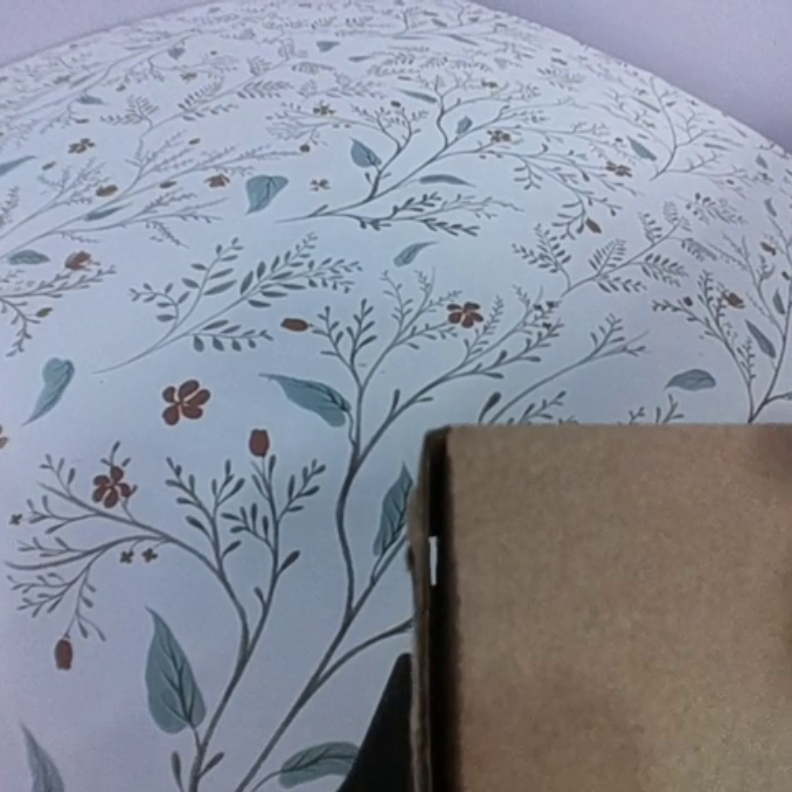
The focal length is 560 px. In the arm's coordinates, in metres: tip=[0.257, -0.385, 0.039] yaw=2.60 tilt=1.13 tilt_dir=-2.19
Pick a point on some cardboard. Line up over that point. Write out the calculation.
Cardboard: pixel (654, 614)
Spot straight below the gripper: (440, 678)
Error right in the image: about 0.016 m
Error up in the image: about -0.002 m
Image right, in the arm's axes = (cos(yaw), sin(yaw)) = (cos(2.60), sin(2.60)) = (-0.857, 0.516)
Image up, in the arm's axes = (-sin(yaw), cos(yaw)) = (-0.516, -0.857)
Move = error right * image right + error up * image up = 0.016 * (-0.857, 0.516) + (-0.002) * (-0.516, -0.857) = (-0.013, 0.010) m
Goal = tip + move = (0.257, -0.385) + (-0.013, 0.010) = (0.244, -0.375) m
Distance to move = sqrt((-0.013)^2 + 0.010^2) = 0.016 m
Lined up already (within 0.02 m)? 0.016 < 0.02, so yes
